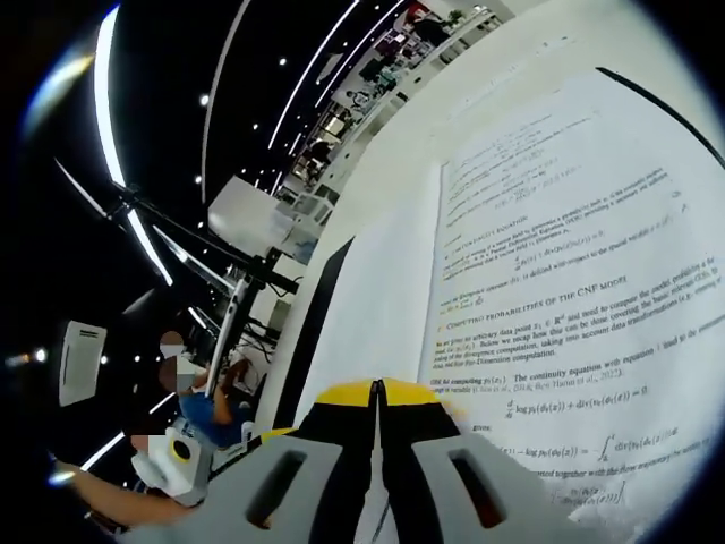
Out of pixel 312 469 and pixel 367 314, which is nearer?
pixel 312 469

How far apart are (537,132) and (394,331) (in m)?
0.17

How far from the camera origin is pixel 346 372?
0.18m

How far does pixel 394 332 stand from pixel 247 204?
15.923 feet

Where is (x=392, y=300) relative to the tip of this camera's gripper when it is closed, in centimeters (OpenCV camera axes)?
(1.1, -4.5, 4.7)

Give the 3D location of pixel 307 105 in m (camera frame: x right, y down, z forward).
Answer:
(-1.581, -4.222, 4.611)

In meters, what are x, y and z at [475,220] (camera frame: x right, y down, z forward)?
(0.062, -0.034, 0.131)

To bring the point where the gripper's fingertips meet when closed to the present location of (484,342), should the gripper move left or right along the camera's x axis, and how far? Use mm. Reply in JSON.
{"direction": "right", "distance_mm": 43}

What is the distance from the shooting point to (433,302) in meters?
0.13

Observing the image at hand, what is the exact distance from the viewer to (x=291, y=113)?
4.54 metres

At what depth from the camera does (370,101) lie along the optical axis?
4.63 metres

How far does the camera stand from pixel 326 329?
0.27 m

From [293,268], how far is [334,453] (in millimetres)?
2143

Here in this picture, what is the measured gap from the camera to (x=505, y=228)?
0.350 feet

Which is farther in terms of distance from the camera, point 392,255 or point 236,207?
point 236,207

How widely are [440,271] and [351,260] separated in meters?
0.19

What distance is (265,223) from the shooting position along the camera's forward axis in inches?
162.18

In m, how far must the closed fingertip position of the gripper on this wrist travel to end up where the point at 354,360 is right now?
0.06

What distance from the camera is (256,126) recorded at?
373.6 cm

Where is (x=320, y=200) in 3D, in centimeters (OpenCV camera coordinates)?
(-68.7, -103.1, 299.7)

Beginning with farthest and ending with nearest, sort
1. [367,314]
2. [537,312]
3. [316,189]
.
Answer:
[316,189] → [367,314] → [537,312]

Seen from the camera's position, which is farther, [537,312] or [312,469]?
[537,312]

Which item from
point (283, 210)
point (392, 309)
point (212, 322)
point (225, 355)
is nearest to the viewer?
point (392, 309)

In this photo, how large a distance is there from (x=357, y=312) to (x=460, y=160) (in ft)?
0.54

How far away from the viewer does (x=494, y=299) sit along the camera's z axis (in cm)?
9.6

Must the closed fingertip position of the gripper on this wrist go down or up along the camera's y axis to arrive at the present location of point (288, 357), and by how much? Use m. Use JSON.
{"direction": "down", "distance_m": 0.076}

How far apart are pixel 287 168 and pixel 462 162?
19.406 ft
